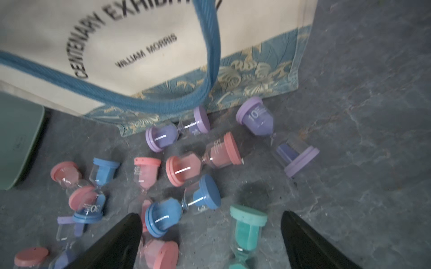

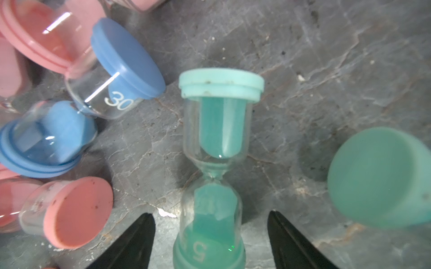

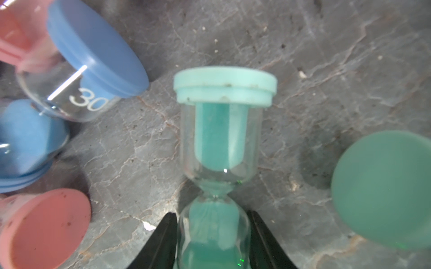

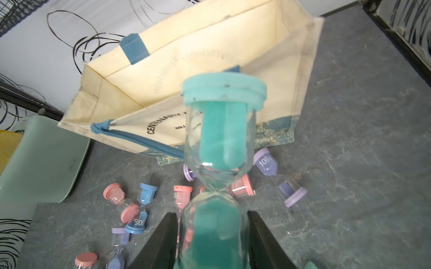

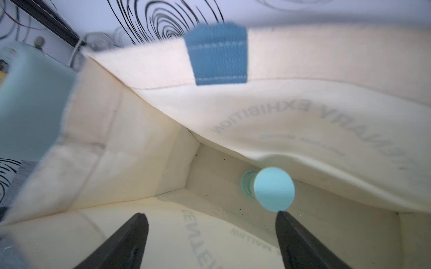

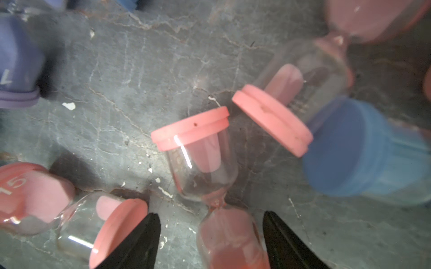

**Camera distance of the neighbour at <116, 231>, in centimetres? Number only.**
8.7

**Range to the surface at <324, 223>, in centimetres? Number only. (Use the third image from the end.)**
25.5

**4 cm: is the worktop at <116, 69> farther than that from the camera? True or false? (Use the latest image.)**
true

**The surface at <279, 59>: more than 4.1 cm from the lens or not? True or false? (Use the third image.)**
true

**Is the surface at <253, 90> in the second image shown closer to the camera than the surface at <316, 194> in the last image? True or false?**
true

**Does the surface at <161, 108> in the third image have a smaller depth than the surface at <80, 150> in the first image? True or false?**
true

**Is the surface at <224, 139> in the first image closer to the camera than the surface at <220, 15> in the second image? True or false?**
false

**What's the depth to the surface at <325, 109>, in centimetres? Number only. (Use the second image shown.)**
9.2

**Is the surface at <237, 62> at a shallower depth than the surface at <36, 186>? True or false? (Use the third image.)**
true

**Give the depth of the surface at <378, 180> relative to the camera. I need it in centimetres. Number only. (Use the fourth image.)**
25.1

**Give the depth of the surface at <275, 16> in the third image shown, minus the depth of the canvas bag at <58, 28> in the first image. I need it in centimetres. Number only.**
-4.5

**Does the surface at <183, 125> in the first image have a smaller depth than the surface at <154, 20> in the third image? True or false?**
false

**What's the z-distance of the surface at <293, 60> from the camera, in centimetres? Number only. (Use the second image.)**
9.3

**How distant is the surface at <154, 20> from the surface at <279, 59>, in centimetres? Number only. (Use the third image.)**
7.6

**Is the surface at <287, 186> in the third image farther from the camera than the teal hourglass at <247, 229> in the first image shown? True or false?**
false

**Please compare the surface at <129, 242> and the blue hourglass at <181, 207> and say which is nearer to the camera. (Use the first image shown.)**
surface at <129, 242>

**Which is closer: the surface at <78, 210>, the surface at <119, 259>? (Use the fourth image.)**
surface at <119, 259>

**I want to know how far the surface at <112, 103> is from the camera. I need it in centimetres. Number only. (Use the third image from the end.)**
28.6

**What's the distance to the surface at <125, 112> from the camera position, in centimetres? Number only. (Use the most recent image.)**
11.2

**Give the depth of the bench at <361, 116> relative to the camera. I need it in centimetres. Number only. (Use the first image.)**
18.7

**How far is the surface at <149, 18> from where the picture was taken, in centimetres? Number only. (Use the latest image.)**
10.0

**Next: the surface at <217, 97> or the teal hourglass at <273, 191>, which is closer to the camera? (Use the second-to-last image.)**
surface at <217, 97>

